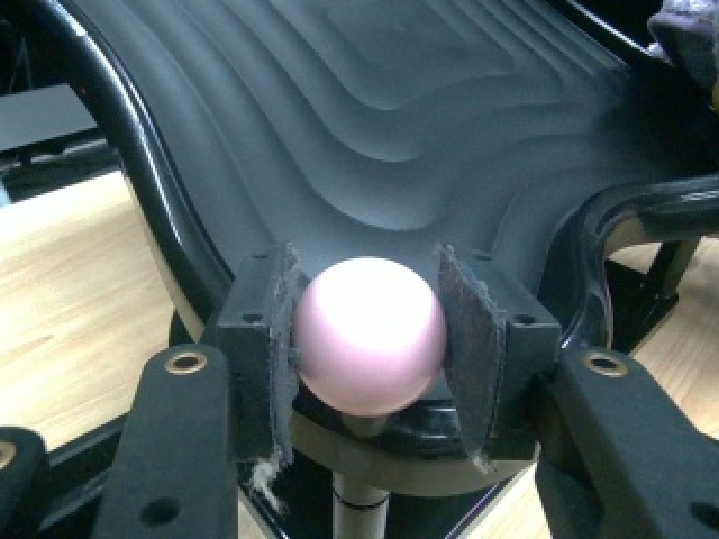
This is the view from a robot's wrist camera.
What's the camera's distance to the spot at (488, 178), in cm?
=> 20.2
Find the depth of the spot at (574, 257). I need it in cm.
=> 15.3
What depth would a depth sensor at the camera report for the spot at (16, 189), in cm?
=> 167.9
